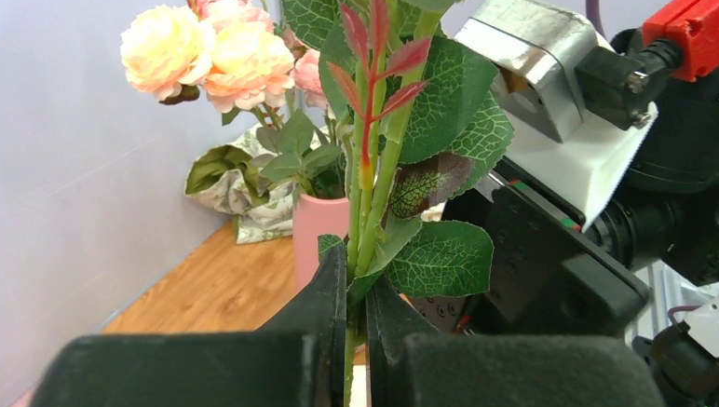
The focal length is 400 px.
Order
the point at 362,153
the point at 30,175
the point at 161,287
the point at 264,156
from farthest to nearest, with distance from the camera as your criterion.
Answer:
the point at 161,287 > the point at 30,175 > the point at 264,156 > the point at 362,153

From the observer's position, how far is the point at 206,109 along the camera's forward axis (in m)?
0.712

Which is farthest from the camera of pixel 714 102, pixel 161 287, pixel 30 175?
pixel 161 287

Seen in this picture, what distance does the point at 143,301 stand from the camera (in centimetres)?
66.4

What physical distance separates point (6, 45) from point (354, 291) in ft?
1.772

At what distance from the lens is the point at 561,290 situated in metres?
0.128

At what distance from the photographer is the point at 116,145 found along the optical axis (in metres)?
0.577

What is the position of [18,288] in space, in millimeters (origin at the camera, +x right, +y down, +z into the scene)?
(-431, 107, 502)

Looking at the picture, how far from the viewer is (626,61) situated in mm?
115

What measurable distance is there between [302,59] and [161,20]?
0.152m

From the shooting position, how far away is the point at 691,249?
0.210 m

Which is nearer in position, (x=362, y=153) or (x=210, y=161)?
(x=362, y=153)

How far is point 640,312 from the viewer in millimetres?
114

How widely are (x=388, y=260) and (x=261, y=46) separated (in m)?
0.275

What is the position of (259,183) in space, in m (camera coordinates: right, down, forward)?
(-0.186, -0.038, 0.750)

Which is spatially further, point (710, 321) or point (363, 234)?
point (710, 321)

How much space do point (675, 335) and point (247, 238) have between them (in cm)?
66.9

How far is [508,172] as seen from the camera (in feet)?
0.534

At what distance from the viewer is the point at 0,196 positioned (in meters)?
0.463

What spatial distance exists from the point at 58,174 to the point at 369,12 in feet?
1.894

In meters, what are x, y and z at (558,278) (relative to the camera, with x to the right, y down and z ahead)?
(0.064, 0.024, 0.128)

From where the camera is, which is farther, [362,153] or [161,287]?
[161,287]

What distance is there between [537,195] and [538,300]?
0.039 metres
